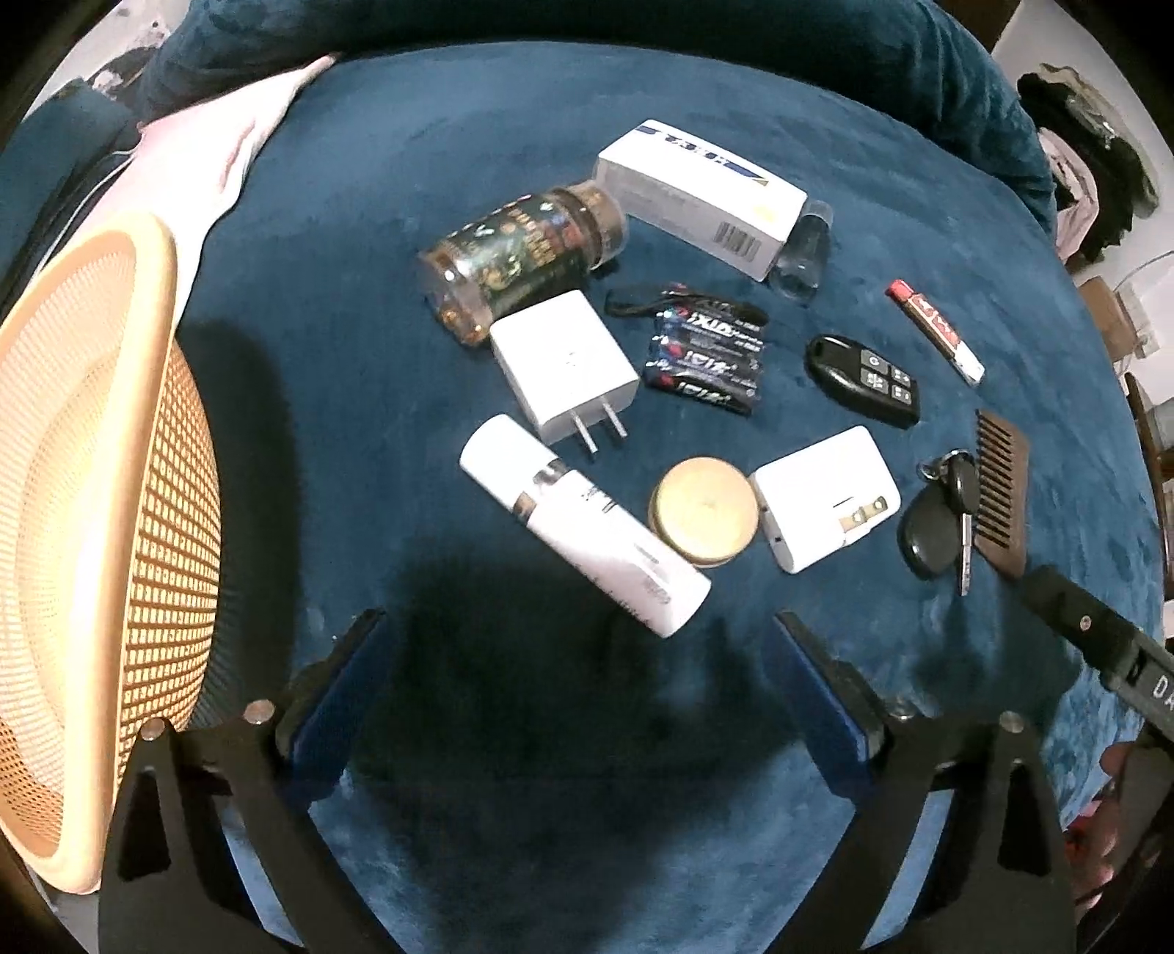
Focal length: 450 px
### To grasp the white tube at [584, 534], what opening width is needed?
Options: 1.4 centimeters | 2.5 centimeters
2.5 centimeters

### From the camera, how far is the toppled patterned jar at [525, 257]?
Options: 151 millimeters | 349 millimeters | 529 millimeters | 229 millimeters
151 millimeters

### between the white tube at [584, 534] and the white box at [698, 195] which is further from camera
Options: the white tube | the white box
the white box

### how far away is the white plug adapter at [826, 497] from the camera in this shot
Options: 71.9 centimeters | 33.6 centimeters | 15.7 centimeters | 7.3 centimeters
15.7 centimeters

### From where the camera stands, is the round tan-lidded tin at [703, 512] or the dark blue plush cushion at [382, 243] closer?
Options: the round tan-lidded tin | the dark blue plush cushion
the round tan-lidded tin

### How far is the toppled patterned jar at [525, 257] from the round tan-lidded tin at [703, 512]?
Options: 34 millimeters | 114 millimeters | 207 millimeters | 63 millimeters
114 millimeters

